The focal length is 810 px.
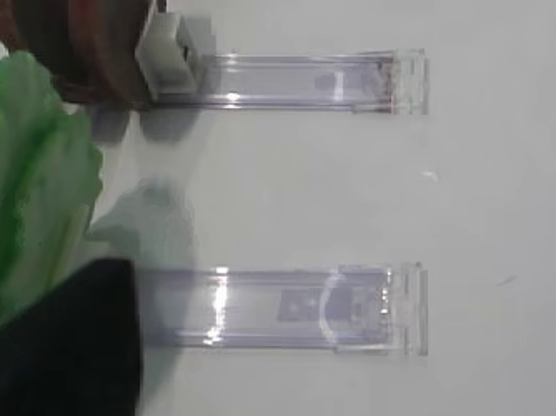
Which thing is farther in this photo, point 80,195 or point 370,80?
point 370,80

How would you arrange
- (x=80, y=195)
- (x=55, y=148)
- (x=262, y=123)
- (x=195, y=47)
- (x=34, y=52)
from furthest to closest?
(x=195, y=47) → (x=262, y=123) → (x=34, y=52) → (x=80, y=195) → (x=55, y=148)

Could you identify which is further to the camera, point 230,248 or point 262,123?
point 262,123

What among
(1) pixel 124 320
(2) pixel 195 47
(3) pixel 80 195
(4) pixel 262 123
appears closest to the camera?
(1) pixel 124 320

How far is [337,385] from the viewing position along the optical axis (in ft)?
1.089

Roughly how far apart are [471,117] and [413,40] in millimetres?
60

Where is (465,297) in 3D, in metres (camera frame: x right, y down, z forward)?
(0.080, 0.038, 0.343)

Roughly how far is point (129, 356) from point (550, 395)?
0.239m

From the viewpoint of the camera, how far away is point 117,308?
0.115 m

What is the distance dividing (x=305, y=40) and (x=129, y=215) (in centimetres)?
13.3

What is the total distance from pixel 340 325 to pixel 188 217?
0.297 ft

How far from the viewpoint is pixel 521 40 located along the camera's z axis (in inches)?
16.36

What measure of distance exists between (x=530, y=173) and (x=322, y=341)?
0.412 feet

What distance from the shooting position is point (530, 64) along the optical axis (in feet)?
1.334

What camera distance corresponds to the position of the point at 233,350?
13.66 inches

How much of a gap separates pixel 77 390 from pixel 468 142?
30.9 centimetres

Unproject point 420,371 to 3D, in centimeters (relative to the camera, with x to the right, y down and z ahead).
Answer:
(5.7, 6.6, 32.9)

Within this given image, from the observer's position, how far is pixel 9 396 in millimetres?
87

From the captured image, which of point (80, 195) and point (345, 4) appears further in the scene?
point (345, 4)

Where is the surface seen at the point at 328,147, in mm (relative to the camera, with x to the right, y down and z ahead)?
(25, -30, 396)

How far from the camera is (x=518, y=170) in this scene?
1.224ft

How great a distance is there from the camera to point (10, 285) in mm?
279

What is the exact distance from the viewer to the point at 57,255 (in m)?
0.318
